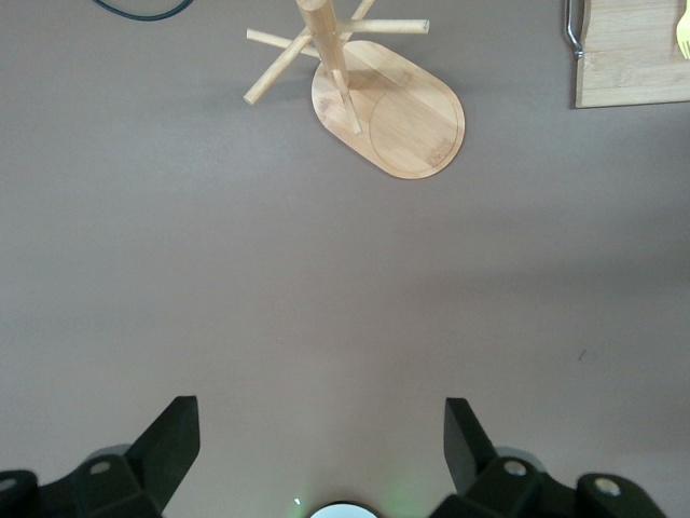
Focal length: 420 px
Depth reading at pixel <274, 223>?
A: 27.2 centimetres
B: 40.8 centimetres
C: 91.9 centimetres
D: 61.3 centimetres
D
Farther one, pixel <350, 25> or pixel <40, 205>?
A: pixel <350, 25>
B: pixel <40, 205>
B
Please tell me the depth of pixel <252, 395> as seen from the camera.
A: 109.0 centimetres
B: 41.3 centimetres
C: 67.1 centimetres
C
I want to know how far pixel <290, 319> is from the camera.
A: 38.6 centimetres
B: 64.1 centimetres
B
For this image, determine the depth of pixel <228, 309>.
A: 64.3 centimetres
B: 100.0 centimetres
A
